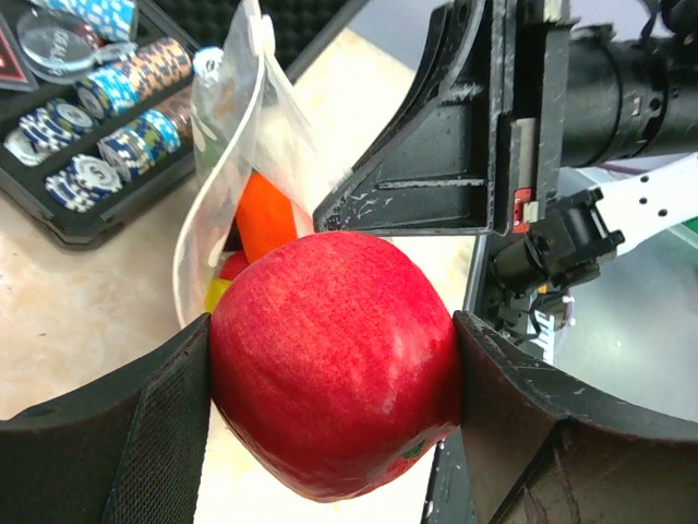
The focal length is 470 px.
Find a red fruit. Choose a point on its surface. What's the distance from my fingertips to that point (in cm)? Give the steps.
Where the fingertips would meet: pixel (339, 323), depth ≈ 14.9 cm
Red fruit: pixel (336, 359), depth ≈ 10.9 cm
Ahead = object depth − fingertip depth = 10.9 − 14.9 = -4.0 cm
Right of the fingertips ≈ -0.1 cm
Down from the fingertips ≈ 0.3 cm
Straight-line distance = √(ahead² + right² + down²) = √((-4.0)² + (-0.1)² + 0.3²) = 4.0 cm
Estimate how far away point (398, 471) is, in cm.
11.9
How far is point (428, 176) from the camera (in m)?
0.217
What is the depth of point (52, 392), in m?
0.350
